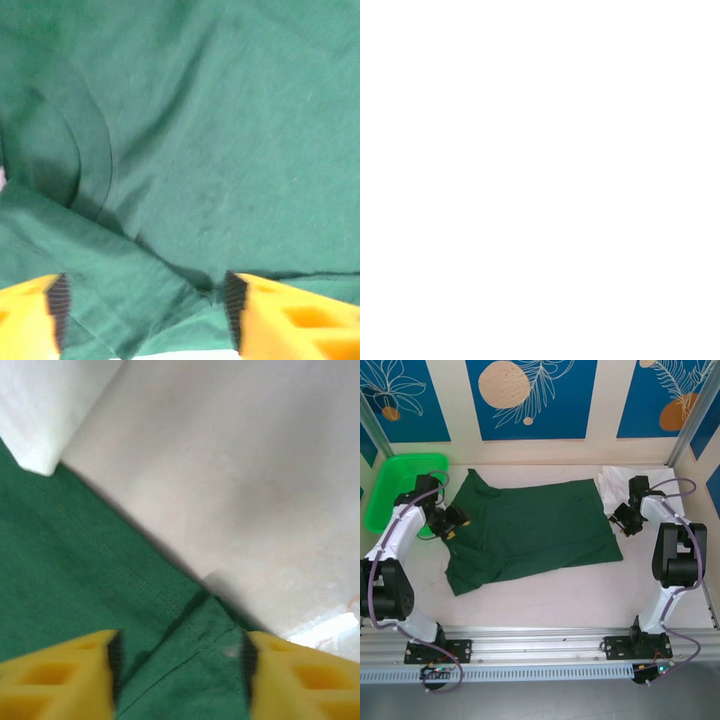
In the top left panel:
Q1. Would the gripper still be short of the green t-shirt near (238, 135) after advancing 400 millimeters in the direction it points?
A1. No.

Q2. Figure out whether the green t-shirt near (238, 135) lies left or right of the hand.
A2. Right.

